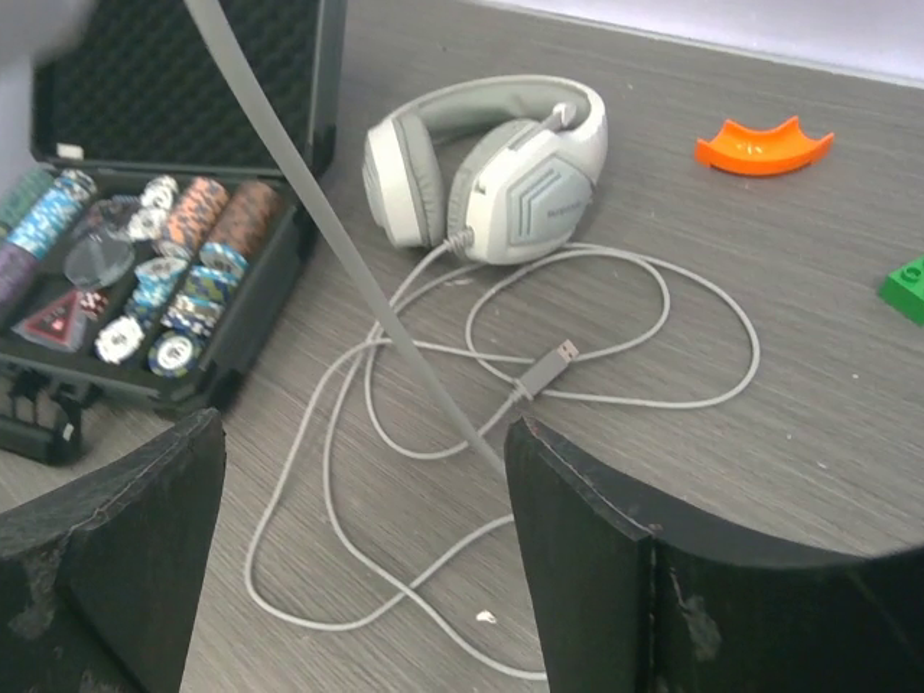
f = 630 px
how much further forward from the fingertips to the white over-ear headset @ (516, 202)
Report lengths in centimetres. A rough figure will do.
25cm
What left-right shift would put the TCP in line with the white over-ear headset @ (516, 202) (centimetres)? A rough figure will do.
10cm to the right
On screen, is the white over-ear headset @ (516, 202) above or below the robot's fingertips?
above
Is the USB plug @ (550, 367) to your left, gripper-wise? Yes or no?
no
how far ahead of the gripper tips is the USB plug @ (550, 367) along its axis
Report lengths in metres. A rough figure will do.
0.17m
